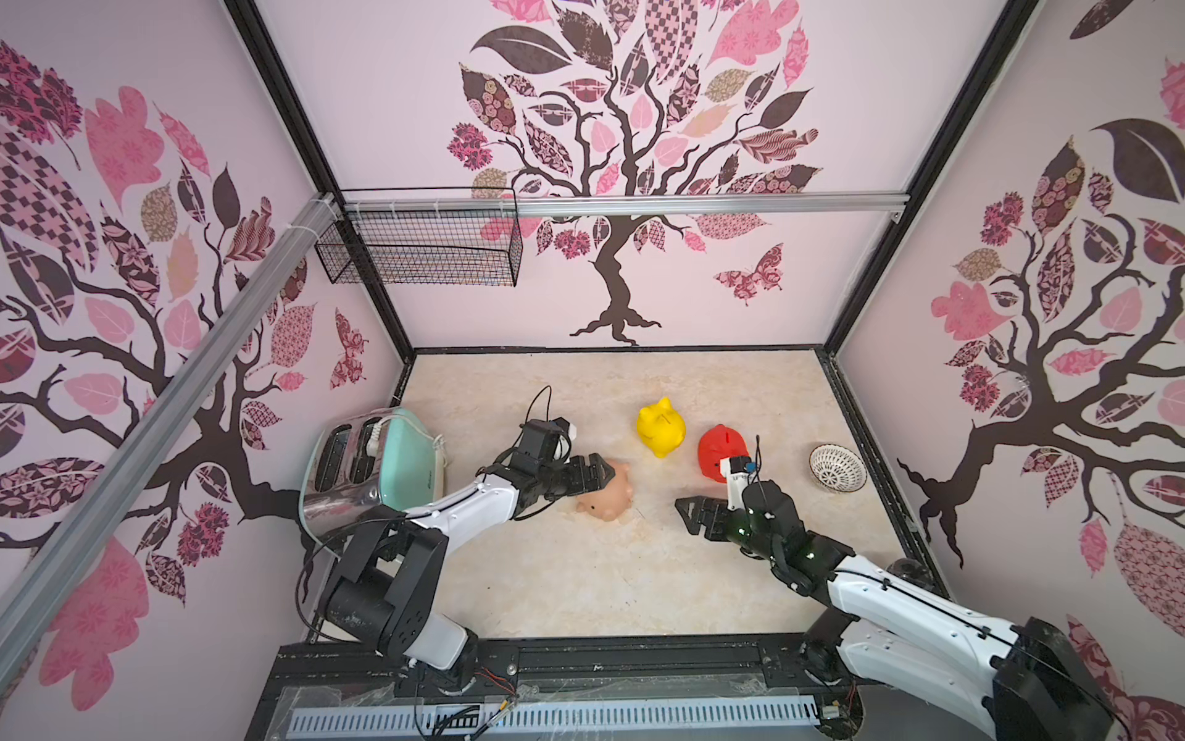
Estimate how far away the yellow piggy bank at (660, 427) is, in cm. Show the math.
Edge pixels: (645, 404), (676, 450)
Physical span ≈ 11.9 cm
Span in pixels = sqrt((676 - 645)^2 + (450 - 404)^2) = 55 px
Focal length ≈ 450 px
Distance from the camera = focal length * physical span / span in pixels = 450 * 11.9 / 55 = 97.4 cm
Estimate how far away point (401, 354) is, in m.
1.235
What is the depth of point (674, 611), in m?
0.818
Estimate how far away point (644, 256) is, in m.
1.076
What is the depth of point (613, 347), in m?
1.275
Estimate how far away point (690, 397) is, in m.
1.136
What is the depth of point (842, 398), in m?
1.162
